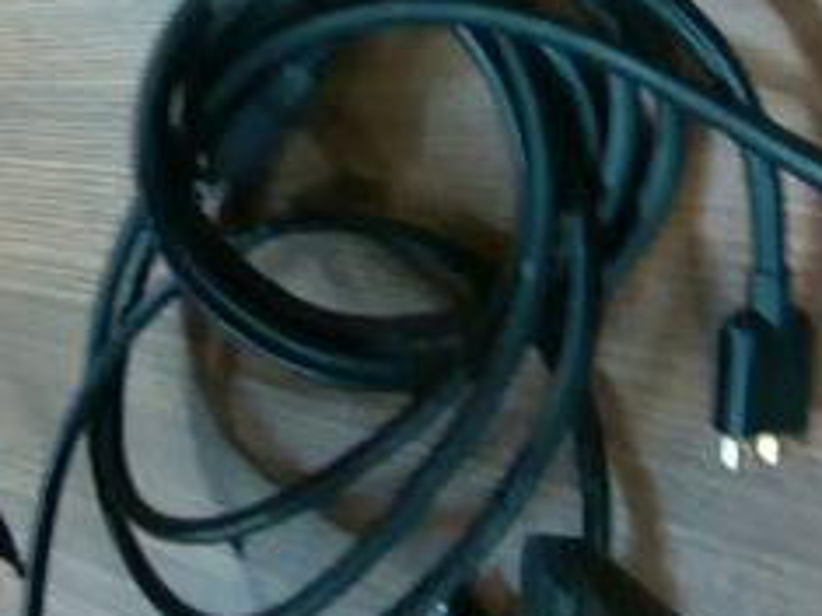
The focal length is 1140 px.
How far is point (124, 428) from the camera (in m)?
0.314
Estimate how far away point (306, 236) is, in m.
0.262
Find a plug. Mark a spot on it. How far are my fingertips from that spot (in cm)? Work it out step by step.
Where the fingertips would meet: pixel (266, 589), depth ≈ 9.5 cm
Plug: pixel (764, 351), depth ≈ 18.6 cm
Ahead = object depth - fingertip depth = 18.6 - 9.5 = 9.1 cm
Right of the fingertips ≈ 8.2 cm
Down from the fingertips ≈ -0.5 cm
Total distance = √(ahead² + right² + down²) = √(9.1² + 8.2² + (-0.5)²) = 12.3 cm
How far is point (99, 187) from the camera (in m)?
0.311
